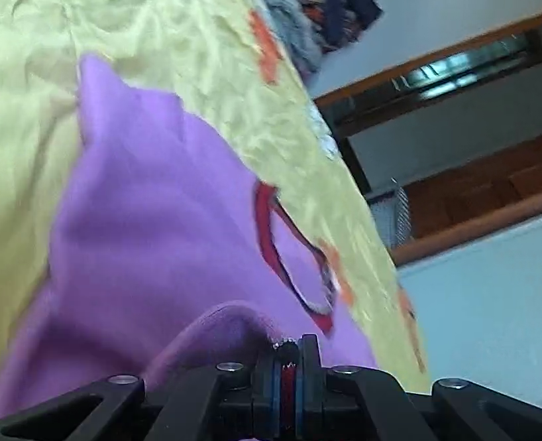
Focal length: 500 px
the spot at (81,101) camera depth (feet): 0.8
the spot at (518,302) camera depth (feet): 4.4
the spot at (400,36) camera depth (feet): 7.7
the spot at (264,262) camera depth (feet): 1.3
